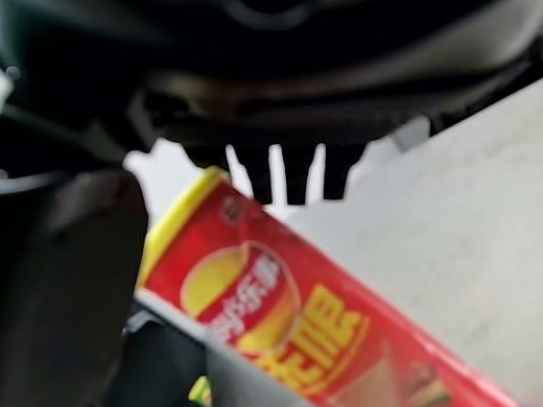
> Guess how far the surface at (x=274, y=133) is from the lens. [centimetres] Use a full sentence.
From where the picture was taken, the surface at (x=274, y=133) is about 7.3 centimetres away.
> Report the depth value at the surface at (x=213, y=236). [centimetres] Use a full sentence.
From the lens, the surface at (x=213, y=236) is about 13.4 centimetres away.
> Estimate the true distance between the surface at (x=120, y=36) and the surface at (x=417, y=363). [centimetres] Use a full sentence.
The segment joining the surface at (x=120, y=36) and the surface at (x=417, y=363) has a length of 15.7 centimetres.
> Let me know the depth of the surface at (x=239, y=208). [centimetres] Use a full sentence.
From where the picture was taken, the surface at (x=239, y=208) is about 13.2 centimetres away.
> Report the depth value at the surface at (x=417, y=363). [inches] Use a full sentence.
The surface at (x=417, y=363) sits 5.4 inches from the camera.
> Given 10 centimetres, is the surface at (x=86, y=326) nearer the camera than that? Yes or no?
Yes.
